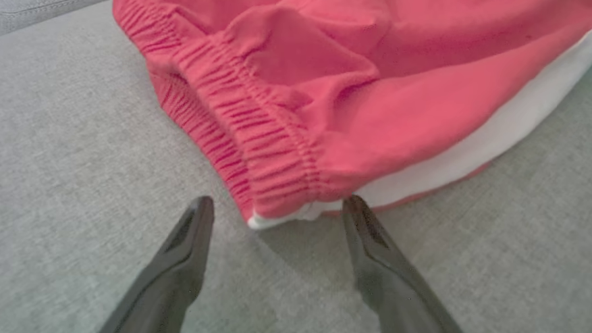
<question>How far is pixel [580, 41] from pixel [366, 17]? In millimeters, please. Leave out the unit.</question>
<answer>138</answer>
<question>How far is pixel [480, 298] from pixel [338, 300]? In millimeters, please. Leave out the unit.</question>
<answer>45</answer>
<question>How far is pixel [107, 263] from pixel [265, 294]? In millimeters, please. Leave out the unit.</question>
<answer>53</answer>
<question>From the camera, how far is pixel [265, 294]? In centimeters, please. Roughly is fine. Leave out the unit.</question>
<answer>10</answer>
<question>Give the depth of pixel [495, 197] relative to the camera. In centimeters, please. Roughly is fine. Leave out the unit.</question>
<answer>13</answer>
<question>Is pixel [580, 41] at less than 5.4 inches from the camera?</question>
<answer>no</answer>
